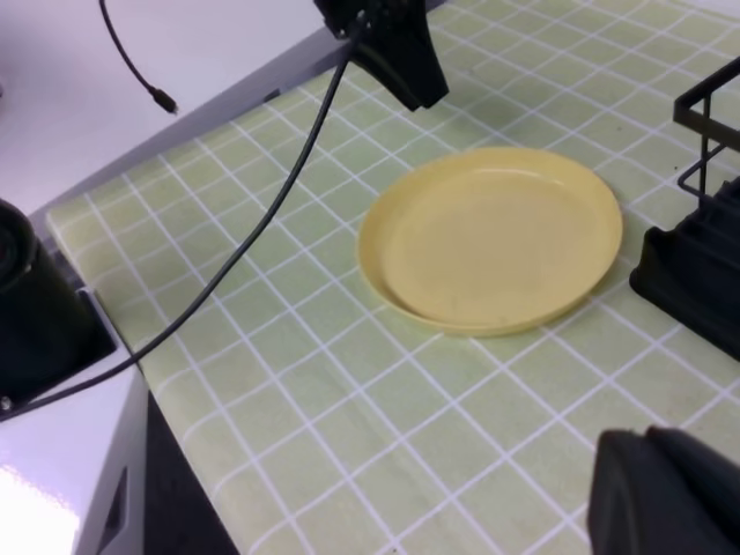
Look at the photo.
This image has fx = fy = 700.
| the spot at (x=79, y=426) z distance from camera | 18 in |
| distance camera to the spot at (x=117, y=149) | 27 in |
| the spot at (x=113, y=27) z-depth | 34 in |
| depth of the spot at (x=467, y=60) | 26 in |
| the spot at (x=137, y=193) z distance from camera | 25 in |
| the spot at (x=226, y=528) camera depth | 16 in |
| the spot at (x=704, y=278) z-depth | 17 in |
